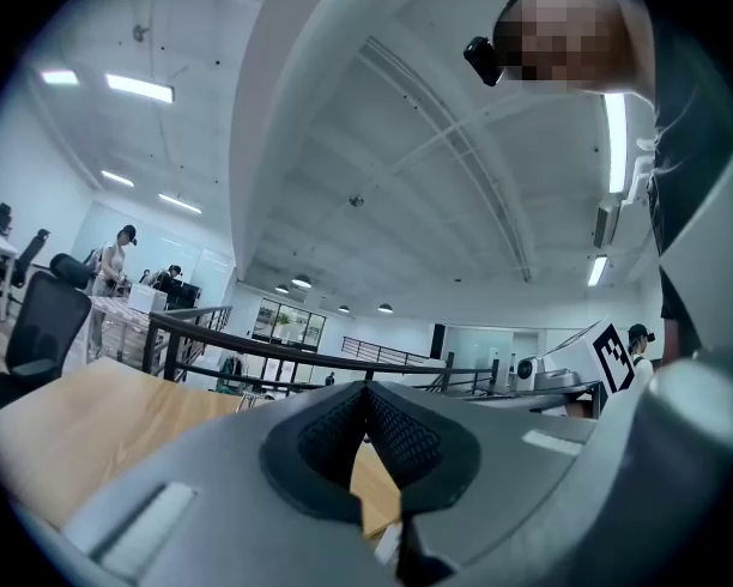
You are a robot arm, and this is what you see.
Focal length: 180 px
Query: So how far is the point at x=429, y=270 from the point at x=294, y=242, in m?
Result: ~4.260 metres
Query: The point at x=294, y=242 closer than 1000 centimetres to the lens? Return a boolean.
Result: True
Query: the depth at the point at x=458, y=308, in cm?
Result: ~522.6 centimetres
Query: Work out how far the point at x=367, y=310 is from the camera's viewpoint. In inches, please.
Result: ~284.5 inches
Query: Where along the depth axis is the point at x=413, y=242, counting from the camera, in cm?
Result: ~416.1 centimetres
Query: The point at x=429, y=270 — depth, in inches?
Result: ~208.6 inches
